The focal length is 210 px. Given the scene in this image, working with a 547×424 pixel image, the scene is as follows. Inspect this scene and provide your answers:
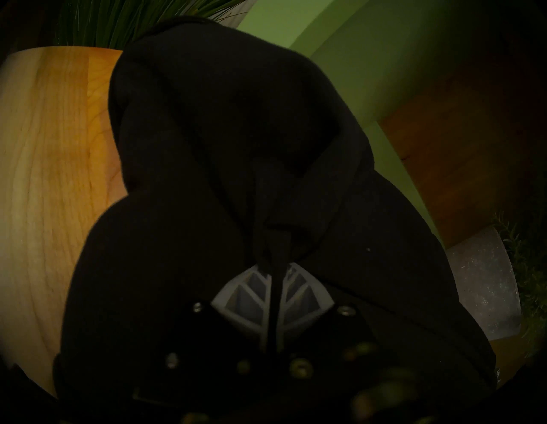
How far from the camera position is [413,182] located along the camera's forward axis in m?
0.309

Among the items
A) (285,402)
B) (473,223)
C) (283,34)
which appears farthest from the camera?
(473,223)

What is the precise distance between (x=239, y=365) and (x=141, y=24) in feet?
2.068

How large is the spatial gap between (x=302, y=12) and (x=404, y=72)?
19.1 centimetres

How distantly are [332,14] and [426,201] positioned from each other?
1.034 feet

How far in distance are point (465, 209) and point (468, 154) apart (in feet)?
0.268

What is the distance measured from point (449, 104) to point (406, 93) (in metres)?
0.073

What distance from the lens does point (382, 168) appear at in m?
0.332

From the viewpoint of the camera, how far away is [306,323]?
0.072 meters

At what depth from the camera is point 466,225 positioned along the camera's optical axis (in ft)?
0.865

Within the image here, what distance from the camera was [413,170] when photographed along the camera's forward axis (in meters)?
0.308

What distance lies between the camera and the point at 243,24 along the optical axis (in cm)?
11.8

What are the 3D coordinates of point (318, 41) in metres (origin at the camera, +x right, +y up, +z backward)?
(0.027, 0.094, -0.103)

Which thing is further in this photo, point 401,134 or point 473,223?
point 401,134

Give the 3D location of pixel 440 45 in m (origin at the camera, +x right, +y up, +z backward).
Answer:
(0.192, 0.186, -0.175)

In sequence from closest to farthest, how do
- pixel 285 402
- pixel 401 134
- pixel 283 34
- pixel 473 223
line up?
pixel 285 402 < pixel 283 34 < pixel 473 223 < pixel 401 134

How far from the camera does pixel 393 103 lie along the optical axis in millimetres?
284

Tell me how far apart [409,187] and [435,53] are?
19.3cm

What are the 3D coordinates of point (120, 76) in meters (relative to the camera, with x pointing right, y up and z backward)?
(-0.075, 0.067, -0.088)

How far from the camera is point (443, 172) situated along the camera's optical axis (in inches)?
11.02

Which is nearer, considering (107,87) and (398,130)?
(107,87)

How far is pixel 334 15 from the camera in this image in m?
0.087

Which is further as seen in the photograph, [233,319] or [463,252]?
[463,252]
